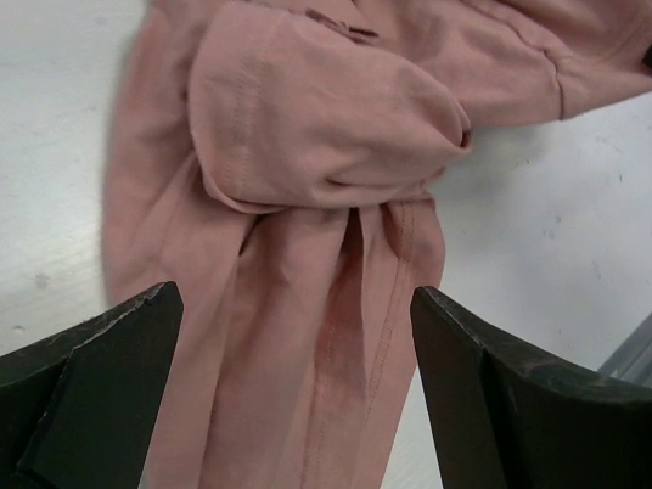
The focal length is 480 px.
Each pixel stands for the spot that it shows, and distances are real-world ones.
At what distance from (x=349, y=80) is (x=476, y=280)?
0.556 feet

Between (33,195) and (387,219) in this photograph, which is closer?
(33,195)

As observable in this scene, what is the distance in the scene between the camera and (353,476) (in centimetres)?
23.0

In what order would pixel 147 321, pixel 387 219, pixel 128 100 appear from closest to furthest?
pixel 147 321
pixel 128 100
pixel 387 219

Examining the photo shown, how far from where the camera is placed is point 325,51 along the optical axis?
7.06 inches

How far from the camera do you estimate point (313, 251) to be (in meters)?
0.211

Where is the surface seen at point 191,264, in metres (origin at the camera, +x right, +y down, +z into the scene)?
(-0.056, 0.008, 0.197)

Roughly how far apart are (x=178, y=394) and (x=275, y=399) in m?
0.041

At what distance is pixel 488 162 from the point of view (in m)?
0.329

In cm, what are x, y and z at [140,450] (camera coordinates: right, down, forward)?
(-4.7, 5.2, 11.9)

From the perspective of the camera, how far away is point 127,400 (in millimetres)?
110

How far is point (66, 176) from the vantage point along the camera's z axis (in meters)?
0.196

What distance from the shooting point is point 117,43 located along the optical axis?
218 mm

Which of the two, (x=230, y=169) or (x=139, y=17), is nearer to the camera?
(x=230, y=169)

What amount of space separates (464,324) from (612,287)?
12.77 inches

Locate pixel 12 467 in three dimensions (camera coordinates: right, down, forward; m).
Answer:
(-0.046, 0.033, 0.069)

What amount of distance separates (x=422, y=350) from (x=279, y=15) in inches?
5.32

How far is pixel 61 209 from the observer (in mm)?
193

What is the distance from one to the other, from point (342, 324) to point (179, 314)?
0.105 m

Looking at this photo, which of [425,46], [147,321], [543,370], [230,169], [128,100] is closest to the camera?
[543,370]

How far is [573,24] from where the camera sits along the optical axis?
219mm

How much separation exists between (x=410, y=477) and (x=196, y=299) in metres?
0.151

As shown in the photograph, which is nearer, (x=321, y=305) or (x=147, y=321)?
(x=147, y=321)
